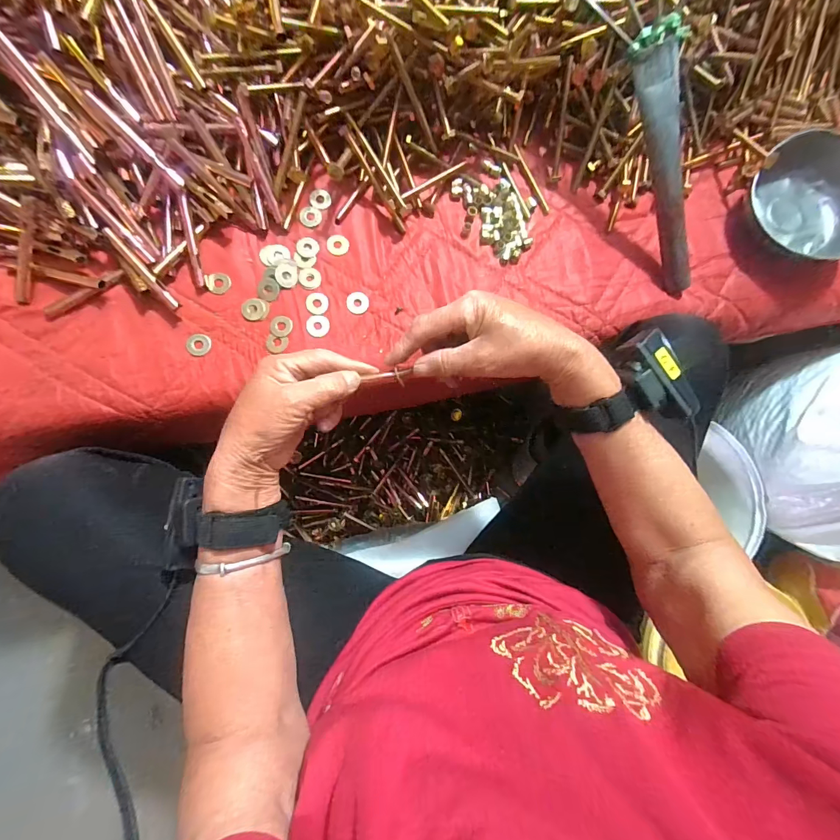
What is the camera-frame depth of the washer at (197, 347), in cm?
37.7
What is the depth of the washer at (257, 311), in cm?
38.7
